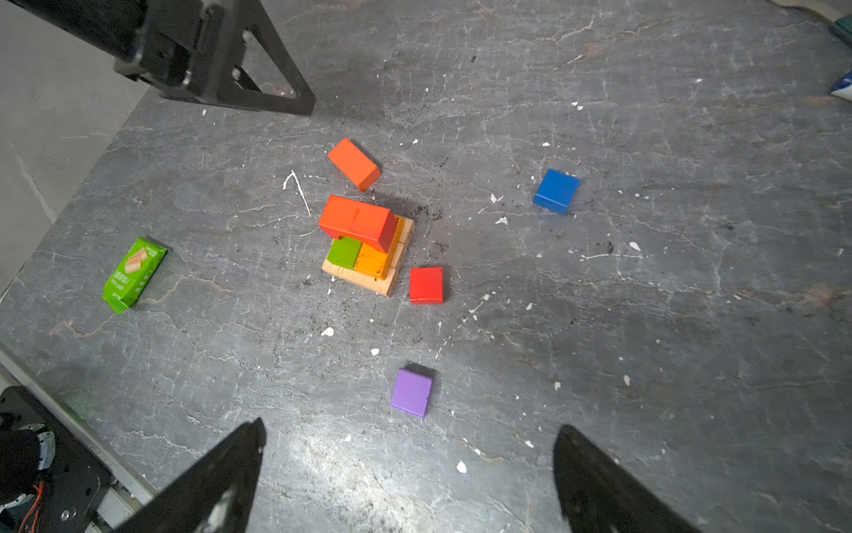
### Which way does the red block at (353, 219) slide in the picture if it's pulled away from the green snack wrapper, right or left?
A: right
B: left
A

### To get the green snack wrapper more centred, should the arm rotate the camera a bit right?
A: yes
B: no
B

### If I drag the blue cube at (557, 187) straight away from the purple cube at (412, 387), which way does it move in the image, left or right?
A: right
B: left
A

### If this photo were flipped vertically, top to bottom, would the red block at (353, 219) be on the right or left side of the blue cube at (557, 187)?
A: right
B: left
B

